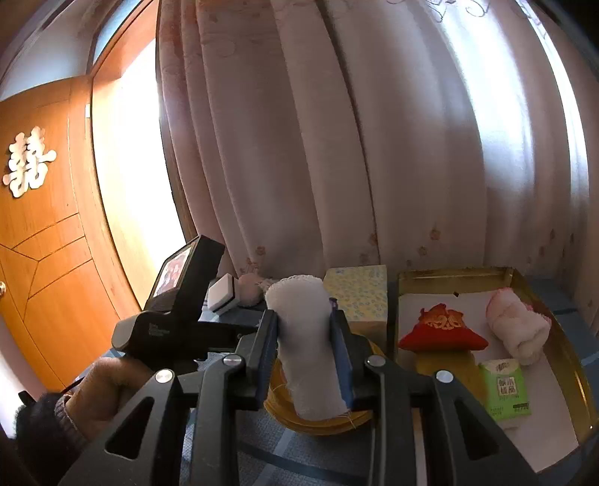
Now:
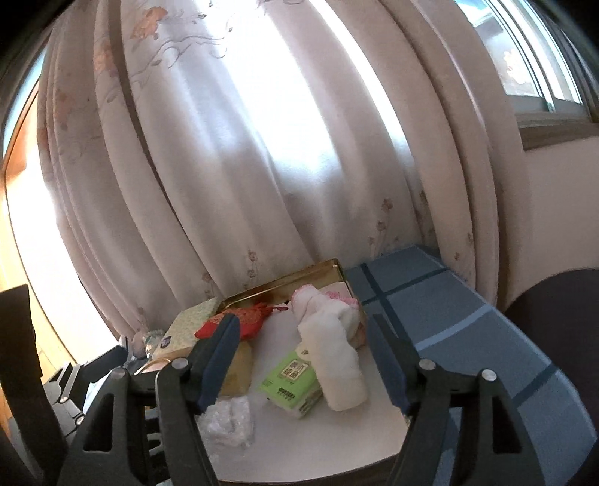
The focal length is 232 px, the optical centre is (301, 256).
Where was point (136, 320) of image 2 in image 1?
[246, 259]
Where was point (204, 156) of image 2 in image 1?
[427, 112]
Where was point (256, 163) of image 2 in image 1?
[476, 145]
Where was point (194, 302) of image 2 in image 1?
[346, 262]
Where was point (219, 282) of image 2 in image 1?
[385, 250]
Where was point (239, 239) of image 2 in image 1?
[431, 213]
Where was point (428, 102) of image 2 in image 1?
out of view
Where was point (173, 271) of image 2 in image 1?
[336, 221]
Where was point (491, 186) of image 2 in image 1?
out of view
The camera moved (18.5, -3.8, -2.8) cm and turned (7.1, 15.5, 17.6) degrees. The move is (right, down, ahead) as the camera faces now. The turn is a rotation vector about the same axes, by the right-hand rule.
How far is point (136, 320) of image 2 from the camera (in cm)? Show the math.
Same point in image 1: (246, 259)
Lens distortion: too large to triangulate
Depth by eye: about 43.5 cm
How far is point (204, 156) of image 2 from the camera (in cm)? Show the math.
Same point in image 1: (427, 112)
Lens distortion: too large to triangulate
Depth by eye: about 30.8 cm
